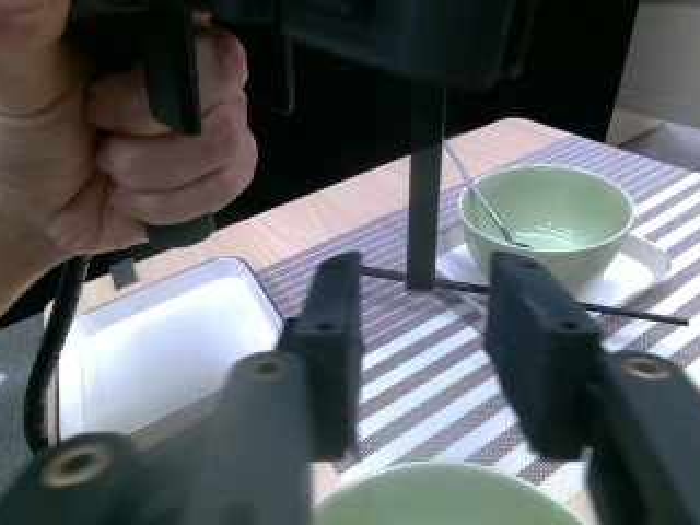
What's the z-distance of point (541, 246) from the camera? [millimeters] approx. 380 mm
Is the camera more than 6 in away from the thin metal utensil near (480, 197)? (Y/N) Y
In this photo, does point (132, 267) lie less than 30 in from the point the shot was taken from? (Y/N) Y
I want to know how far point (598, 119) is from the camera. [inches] approx. 51.2 in
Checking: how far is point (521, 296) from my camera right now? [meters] approx. 0.087 m
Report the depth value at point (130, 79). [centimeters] approx. 14.8 cm
